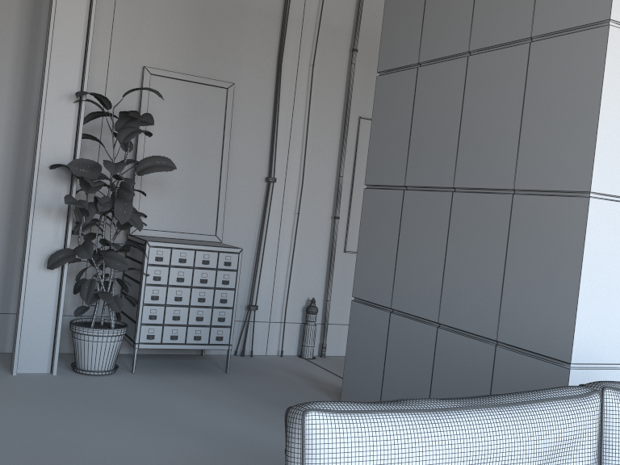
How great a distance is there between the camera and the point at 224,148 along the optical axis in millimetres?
6274

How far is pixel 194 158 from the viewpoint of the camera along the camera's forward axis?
6163mm

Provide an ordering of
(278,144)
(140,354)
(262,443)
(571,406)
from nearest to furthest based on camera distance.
(571,406)
(262,443)
(140,354)
(278,144)

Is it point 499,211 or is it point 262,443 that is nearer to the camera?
point 499,211

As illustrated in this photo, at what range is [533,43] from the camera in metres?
3.82

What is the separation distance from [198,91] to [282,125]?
0.87 m

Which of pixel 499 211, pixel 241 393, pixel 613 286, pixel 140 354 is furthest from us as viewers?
pixel 140 354

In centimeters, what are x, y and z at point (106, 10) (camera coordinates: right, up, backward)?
(-167, 183, -581)

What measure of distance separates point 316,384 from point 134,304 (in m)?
1.59

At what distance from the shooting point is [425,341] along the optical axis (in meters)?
4.43

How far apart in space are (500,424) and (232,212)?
4.72 meters

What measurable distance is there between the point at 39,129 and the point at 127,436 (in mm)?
2267

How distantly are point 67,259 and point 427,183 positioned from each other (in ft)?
8.41

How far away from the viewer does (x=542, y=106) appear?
3725 millimetres

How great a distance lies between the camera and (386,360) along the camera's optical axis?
4786 mm

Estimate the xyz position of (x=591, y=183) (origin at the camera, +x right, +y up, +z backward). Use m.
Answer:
(1.33, 0.23, -3.41)

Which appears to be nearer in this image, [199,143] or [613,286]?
[613,286]

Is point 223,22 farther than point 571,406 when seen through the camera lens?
Yes

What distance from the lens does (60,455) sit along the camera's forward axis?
3.66 meters

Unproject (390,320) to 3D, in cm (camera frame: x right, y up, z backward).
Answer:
(53, -59, -478)

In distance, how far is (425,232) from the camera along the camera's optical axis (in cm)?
453

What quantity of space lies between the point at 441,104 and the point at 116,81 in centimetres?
285

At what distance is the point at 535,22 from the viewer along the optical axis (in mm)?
3821
